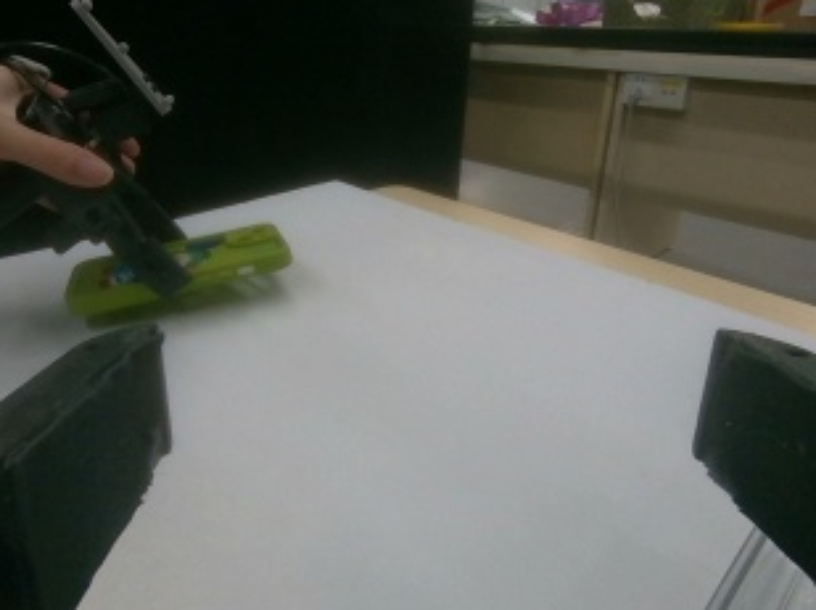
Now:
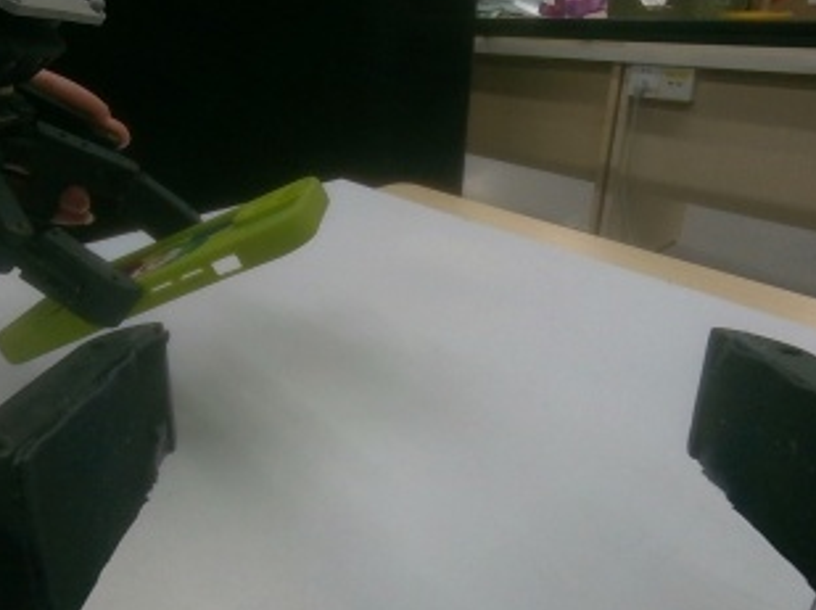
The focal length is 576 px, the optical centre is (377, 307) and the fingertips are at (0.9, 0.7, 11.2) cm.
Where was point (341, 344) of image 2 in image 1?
[333, 337]
